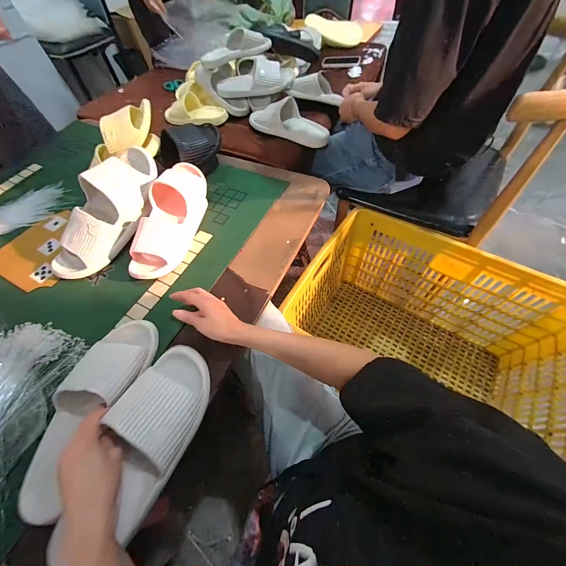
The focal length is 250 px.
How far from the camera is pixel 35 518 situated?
1.039ft

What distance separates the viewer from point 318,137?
0.771 meters

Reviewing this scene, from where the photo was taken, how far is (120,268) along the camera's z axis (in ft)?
1.856

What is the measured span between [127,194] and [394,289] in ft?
2.946

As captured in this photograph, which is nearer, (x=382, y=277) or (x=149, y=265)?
(x=149, y=265)

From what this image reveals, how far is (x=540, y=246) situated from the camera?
1.149m

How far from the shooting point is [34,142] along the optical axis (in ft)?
2.902

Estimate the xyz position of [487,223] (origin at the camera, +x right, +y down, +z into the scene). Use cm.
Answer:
(50.0, -14.5, 61.6)

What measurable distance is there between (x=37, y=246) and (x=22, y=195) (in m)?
0.236

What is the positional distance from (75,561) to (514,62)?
988 mm

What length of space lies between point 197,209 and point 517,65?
0.703 meters

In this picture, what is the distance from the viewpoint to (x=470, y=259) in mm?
671

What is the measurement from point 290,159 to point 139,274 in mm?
524

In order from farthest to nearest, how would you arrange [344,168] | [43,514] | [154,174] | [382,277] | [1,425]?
[382,277]
[344,168]
[154,174]
[1,425]
[43,514]

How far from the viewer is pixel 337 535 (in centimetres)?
41.1

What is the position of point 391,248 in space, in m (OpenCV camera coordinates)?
(0.348, -0.111, 0.807)

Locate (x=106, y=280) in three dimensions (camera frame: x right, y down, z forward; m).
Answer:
(-0.394, -0.006, 0.561)

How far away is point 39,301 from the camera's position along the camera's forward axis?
0.529m

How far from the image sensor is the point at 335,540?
40.9cm

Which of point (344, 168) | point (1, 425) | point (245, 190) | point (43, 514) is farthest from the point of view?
point (344, 168)

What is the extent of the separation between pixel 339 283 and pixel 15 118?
1.290 metres

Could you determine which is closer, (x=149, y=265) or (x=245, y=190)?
(x=149, y=265)

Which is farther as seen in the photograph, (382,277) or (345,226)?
(382,277)
